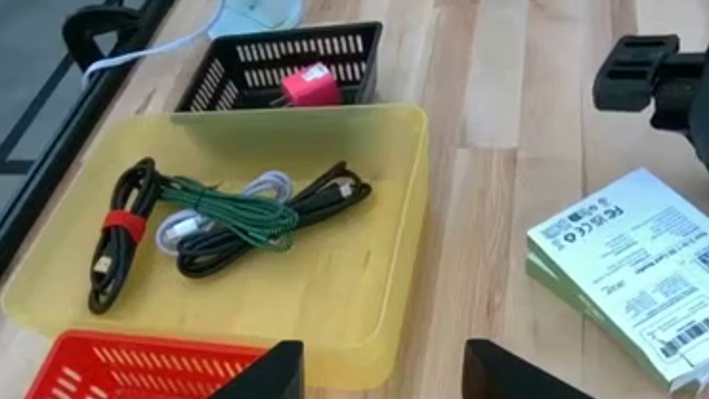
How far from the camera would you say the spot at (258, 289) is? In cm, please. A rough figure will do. 43 cm
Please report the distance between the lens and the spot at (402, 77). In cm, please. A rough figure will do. 55 cm
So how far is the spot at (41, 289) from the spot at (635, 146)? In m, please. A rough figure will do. 0.42 m
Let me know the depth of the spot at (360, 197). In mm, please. 451 mm
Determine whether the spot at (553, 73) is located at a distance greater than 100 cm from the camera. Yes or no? No
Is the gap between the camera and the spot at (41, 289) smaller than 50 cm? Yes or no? Yes
